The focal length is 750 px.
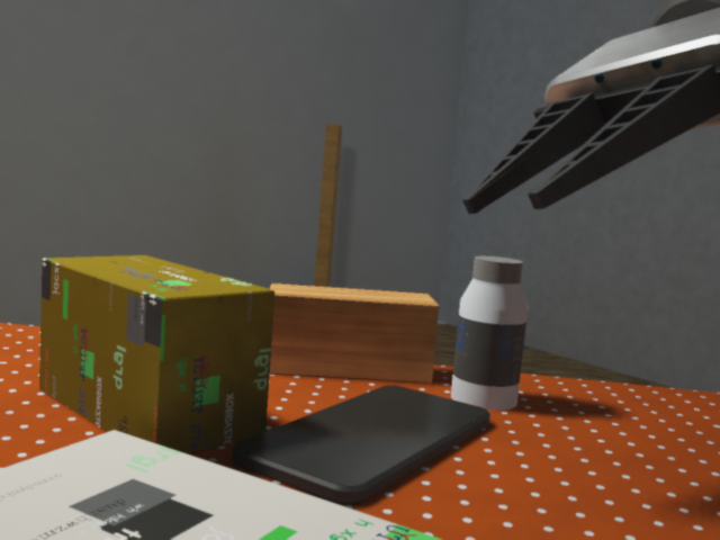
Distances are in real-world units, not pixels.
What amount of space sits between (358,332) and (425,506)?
0.624 feet

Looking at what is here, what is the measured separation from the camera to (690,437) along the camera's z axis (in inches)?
17.41

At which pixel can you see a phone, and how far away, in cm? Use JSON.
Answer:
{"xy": [360, 442], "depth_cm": 36.7}

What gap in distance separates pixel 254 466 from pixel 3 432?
0.128 m

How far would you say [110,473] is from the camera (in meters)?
0.296

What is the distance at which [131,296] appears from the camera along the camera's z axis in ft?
1.154

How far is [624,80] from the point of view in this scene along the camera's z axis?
1.216ft

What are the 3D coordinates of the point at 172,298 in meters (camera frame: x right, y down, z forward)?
(-0.084, 0.013, 0.336)

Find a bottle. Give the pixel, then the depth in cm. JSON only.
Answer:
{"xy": [491, 335], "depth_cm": 45.6}

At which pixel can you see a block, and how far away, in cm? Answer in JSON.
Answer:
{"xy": [353, 334], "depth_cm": 49.9}

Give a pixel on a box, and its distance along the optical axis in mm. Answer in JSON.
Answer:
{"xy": [156, 349], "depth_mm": 337}

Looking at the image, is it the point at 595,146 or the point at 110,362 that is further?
the point at 110,362

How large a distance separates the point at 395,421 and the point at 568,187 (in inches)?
6.40

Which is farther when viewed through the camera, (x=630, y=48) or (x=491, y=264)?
(x=491, y=264)

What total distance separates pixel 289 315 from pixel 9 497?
244mm

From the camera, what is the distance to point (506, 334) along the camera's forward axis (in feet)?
1.497

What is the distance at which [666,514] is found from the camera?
1.093 feet

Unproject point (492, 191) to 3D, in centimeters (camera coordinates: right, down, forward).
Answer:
(6.1, -3.6, 34.7)

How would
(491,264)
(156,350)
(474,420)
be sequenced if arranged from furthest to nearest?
1. (491,264)
2. (474,420)
3. (156,350)

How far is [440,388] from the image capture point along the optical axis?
1.638 feet

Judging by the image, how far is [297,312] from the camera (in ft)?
1.621
